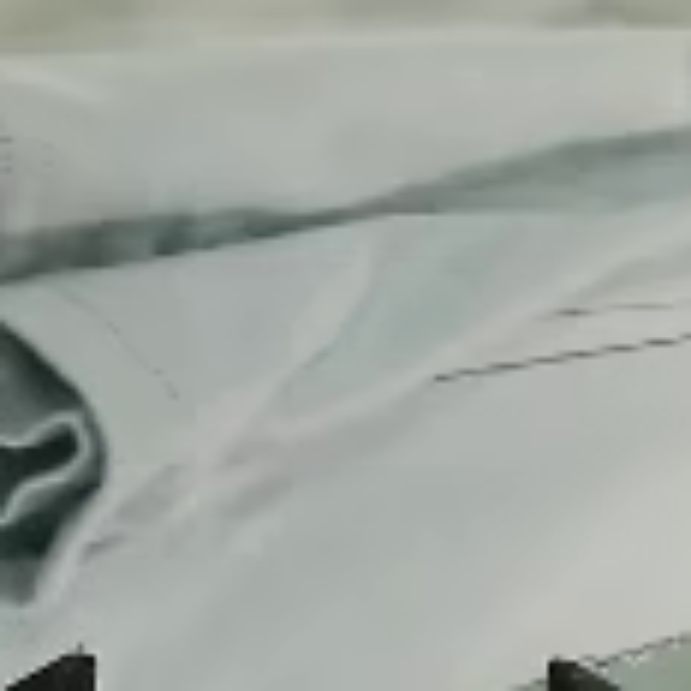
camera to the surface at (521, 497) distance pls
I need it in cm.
35 centimetres
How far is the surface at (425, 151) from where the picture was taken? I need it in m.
0.30 metres
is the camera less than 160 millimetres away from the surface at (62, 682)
yes
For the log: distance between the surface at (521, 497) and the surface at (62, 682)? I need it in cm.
25 centimetres
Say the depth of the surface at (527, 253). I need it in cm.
33 centimetres
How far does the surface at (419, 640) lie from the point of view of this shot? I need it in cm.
34 centimetres
